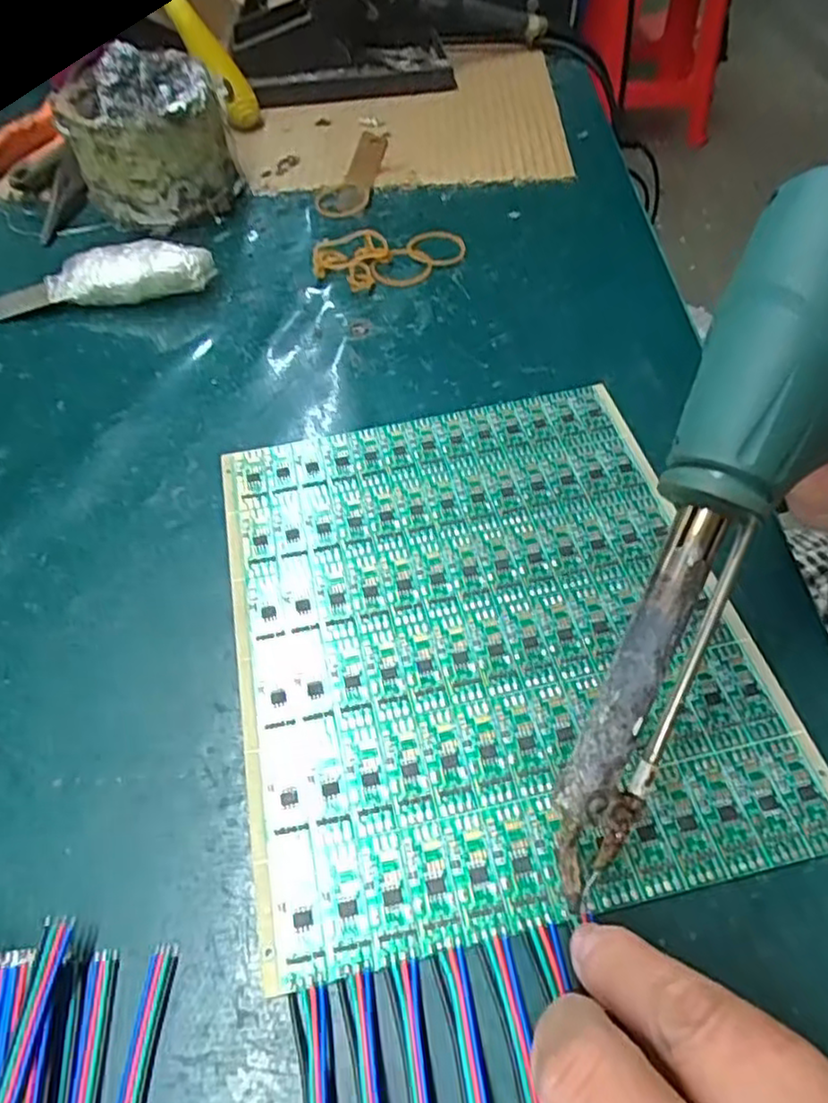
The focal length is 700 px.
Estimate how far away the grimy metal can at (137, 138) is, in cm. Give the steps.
Opposite edges: (115, 41), (176, 229)
True span: about 10.8 cm
Span in the image = sqrt((176 - 115)^2 + (229 - 41)^2) = 198 px
Depth = focal length * true span / span in the image = 700 * 10.8 / 198 = 38.2 cm
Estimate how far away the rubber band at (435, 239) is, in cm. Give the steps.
Opposite edges: (404, 250), (466, 250)
True span: about 3.3 cm
Span in the image = 466 - 404 = 62 px
Depth = focal length * true span / span in the image = 700 * 3.3 / 62 = 37.3 cm
